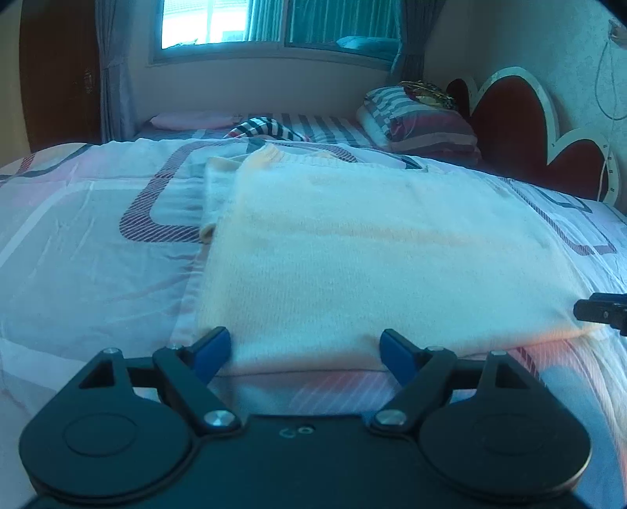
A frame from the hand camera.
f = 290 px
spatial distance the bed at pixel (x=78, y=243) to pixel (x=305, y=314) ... 20.5 cm
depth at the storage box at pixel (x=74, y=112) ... Not in the image
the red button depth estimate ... Red button not found
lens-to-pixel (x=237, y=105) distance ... 160.6 cm
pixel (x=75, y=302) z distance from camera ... 15.1 cm
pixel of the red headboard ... (x=509, y=121)
